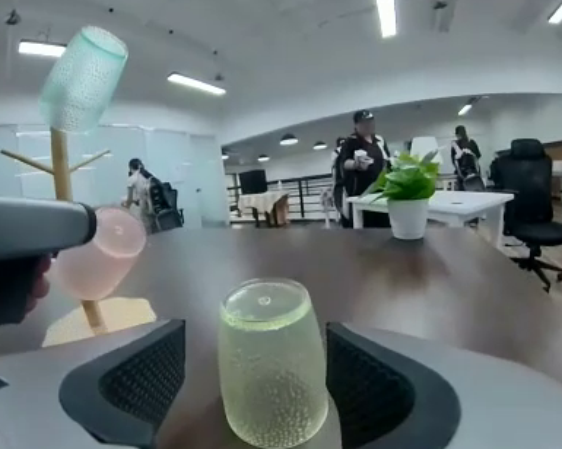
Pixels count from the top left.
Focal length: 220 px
Camera-to-spot at 275,66 range? Round it.
Answer: 412 centimetres.
Find the distance between the spot at 232,10 and the camera. Round it.
Answer: 241 centimetres.
Now determine: the spot at 146,359 or the spot at 66,338, which is farther from the camera?
Answer: The spot at 66,338.
Let me know the depth of the spot at 212,391. Round it.
Answer: 16 centimetres.
What's the as-the-crow-flies distance from the spot at 66,338 to the spot at 212,391? Round it.
Answer: 21 centimetres.
camera to the spot at 273,61 distance pls
Round it.
Answer: 399 centimetres.
What distance separates the spot at 193,397 from the camera? Round it.
Answer: 16 centimetres.
How far from the spot at 193,397 is the spot at 273,61? Round it.
Answer: 525 centimetres.
